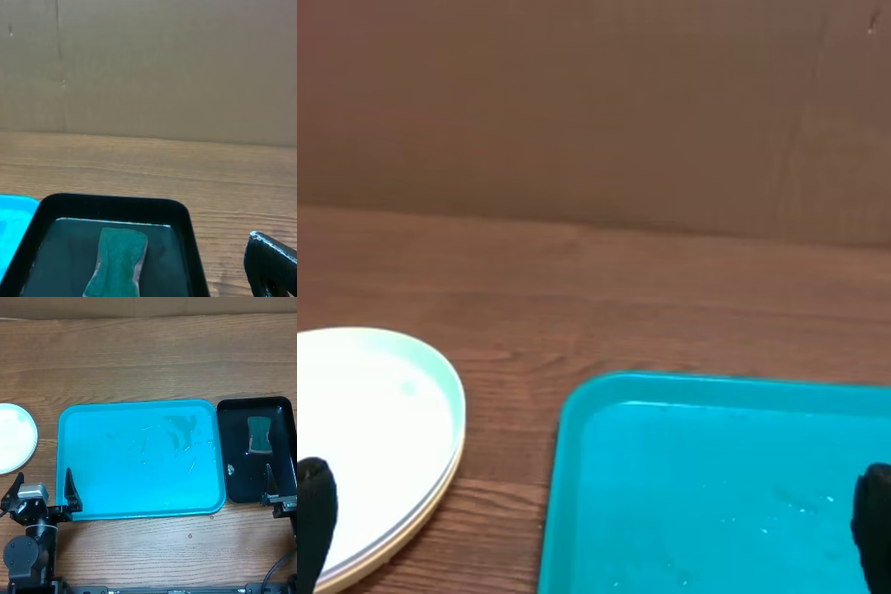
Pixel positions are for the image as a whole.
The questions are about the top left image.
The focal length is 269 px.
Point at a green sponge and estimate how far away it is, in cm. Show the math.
Pixel: (120, 256)
Edge pixels: (96, 261), (141, 268)
Apparent size = √((141 - 96)² + (268 - 261)²) = 46 px
Real size ≈ 4.6 cm
Distance = focal length · real size / apparent size = 269 · 4.6 / 46 = 26.9 cm
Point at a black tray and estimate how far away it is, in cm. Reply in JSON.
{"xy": [111, 199], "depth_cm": 35.1}
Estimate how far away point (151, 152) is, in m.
0.571
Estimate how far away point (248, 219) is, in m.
0.380
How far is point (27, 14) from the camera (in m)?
0.535
